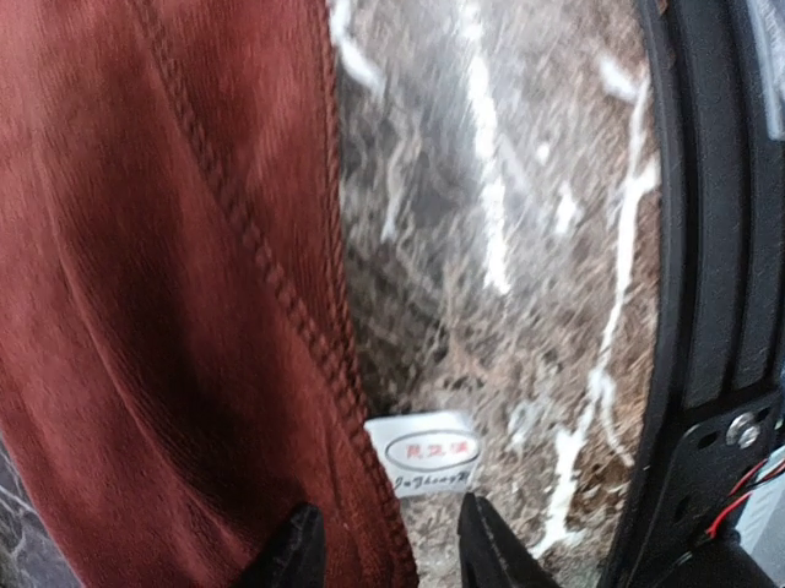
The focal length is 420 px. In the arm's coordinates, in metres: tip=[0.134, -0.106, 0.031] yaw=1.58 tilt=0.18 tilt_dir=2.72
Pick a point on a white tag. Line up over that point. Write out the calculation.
White tag: at (429, 450)
Spot straight below the gripper: (386, 475)
Gap right in the picture ≈ 0.012 m
Gap up in the picture ≈ 0.004 m
Picture right, in the arm's axes = (cos(yaw), sin(yaw)) = (cos(1.58), sin(1.58)) = (-0.009, 1.000)
Picture up, in the arm's axes = (-sin(yaw), cos(yaw)) = (-1.000, -0.009)
Move = gap right * picture right + gap up * picture up = 0.012 * (-0.009, 1.000) + 0.004 * (-1.000, -0.009) = (-0.004, 0.012) m
Goal = tip + move = (0.134, -0.106) + (-0.004, 0.012) = (0.130, -0.094) m
Length of the move = sqrt((-0.004)^2 + 0.012^2) = 0.013 m
Lined up already (within 0.02 m)? 0.013 < 0.02, so yes
